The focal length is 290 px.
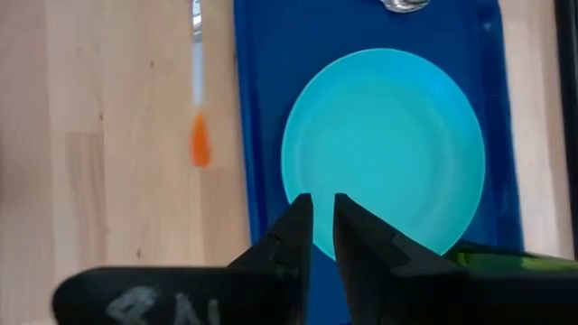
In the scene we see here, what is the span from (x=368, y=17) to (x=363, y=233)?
0.362 m

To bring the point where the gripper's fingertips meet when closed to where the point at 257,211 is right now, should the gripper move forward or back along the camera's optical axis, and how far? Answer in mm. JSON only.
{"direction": "forward", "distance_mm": 203}

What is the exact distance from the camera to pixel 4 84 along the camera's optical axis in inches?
10.78

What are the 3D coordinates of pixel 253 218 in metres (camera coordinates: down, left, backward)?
(0.060, 0.038, -0.312)

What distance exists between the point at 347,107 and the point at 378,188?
0.105m

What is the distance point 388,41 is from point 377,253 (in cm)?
36.8

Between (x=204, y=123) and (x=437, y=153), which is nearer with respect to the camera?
(x=204, y=123)

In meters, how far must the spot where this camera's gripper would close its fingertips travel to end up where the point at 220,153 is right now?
0.227

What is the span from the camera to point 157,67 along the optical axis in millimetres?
306

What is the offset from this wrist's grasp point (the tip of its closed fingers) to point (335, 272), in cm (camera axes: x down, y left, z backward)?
(11.1, -4.4, -23.3)

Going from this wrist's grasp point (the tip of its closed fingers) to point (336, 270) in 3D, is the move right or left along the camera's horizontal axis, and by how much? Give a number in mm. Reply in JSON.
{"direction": "right", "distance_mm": 45}

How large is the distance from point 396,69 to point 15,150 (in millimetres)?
410

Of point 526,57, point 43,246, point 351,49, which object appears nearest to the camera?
point 43,246

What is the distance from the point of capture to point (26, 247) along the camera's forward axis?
0.896 ft

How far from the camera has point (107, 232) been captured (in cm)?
28.9

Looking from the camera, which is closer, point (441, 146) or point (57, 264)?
point (57, 264)

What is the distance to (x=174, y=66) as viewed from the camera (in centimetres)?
31.0

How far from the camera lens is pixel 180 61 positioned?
31.2 cm

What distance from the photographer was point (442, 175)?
0.370 metres

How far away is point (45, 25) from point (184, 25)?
13.1 centimetres

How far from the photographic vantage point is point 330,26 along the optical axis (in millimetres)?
352

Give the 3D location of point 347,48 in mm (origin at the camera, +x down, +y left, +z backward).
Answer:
(-140, -72, -356)

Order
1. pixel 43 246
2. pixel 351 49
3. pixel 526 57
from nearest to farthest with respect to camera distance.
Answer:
pixel 43 246 < pixel 351 49 < pixel 526 57

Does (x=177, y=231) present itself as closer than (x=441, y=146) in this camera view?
Yes

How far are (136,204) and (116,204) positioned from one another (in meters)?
0.019

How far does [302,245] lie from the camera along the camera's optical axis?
0.236 ft

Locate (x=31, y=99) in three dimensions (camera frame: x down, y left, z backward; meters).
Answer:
(-0.061, 0.250, -0.278)
